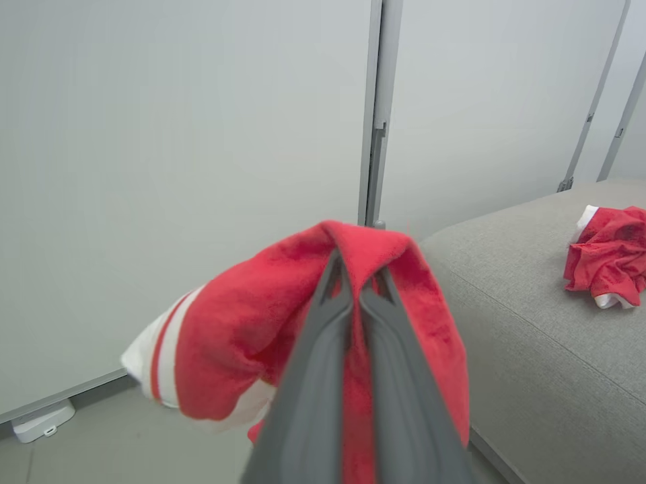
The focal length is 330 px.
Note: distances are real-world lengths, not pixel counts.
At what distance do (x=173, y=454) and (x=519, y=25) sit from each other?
49.74 inches

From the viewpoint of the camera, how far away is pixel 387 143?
2.553ft

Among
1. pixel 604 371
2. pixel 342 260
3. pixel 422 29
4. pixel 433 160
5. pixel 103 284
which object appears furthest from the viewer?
pixel 433 160

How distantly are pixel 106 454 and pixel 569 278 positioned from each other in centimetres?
82.8

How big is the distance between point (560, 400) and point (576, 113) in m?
1.238

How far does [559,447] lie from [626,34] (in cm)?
146.0

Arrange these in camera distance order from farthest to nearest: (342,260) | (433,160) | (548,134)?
(548,134) → (433,160) → (342,260)

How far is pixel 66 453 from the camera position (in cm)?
63.0

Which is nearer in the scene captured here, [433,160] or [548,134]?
[433,160]

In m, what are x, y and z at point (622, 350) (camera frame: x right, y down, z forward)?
(0.353, 0.130, 0.341)

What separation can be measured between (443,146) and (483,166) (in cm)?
22.8

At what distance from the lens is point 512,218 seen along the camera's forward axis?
0.643 m

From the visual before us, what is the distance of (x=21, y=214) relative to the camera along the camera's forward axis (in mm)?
503

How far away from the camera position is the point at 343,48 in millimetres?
621

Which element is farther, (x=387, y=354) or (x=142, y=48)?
(x=142, y=48)

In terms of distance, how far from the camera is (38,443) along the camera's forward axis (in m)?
0.646

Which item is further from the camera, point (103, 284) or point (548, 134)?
point (548, 134)

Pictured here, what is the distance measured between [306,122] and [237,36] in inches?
7.35

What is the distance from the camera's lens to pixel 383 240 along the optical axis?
95mm

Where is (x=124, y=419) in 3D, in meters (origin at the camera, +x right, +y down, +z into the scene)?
(-0.386, 0.349, 0.684)

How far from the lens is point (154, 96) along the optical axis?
516 mm

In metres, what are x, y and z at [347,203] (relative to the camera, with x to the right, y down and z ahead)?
(0.062, -0.095, 0.802)

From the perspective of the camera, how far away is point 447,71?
755mm
